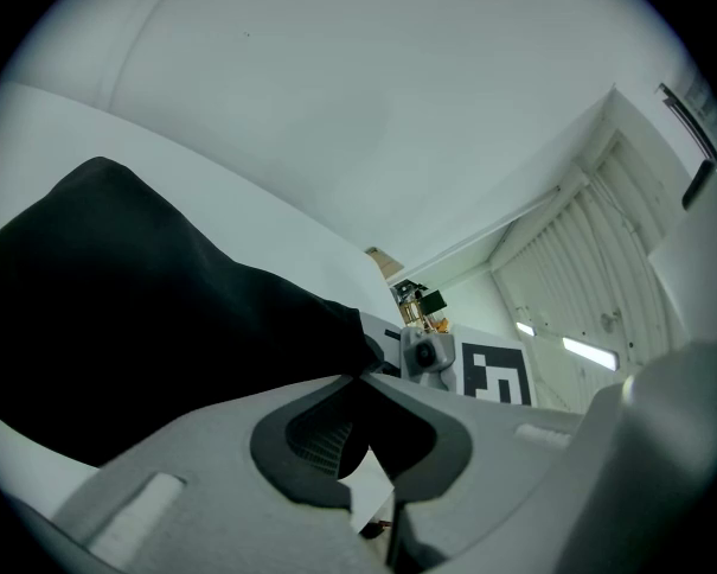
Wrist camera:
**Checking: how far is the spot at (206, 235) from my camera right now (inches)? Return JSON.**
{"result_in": 7.3}

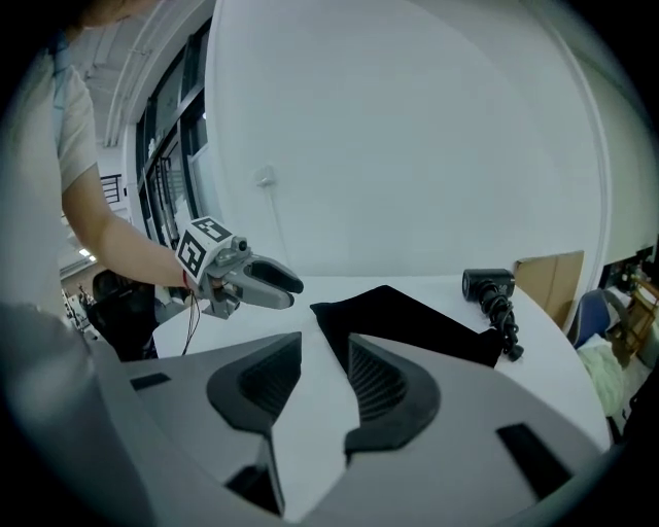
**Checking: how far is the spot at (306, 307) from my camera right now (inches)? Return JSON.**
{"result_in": 17.6}

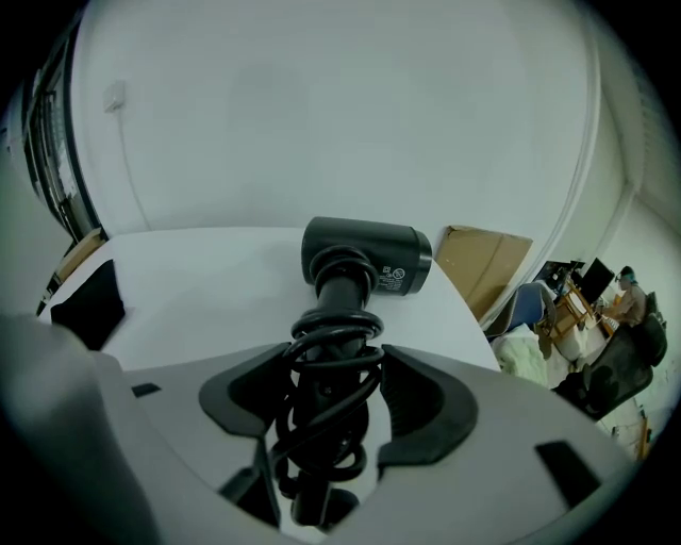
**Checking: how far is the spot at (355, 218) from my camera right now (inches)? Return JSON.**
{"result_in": 17.1}

